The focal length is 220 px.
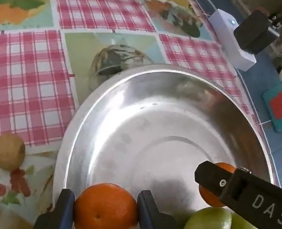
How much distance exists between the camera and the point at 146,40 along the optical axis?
26.0 cm

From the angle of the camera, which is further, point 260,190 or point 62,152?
point 62,152

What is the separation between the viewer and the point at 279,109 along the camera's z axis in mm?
314

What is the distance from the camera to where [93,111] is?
0.505 ft

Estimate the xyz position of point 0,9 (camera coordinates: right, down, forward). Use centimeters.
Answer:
(-15.1, -12.7, 19.1)

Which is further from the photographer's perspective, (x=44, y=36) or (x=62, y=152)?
(x=44, y=36)

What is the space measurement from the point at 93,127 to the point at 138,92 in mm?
57

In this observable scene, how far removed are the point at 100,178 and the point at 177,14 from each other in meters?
0.281

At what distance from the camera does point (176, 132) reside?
220 mm

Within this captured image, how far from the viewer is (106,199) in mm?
105

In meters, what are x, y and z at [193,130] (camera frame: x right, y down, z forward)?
(0.056, 0.016, 0.231)

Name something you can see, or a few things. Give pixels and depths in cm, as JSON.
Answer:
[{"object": "orange", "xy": [106, 214], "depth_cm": 10.1}]

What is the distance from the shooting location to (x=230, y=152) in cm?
24.1

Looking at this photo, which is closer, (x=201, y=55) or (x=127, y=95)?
(x=127, y=95)

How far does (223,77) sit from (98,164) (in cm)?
22.6

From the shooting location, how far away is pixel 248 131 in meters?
0.235

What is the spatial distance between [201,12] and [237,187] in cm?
36.3

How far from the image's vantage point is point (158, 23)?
29.0 cm
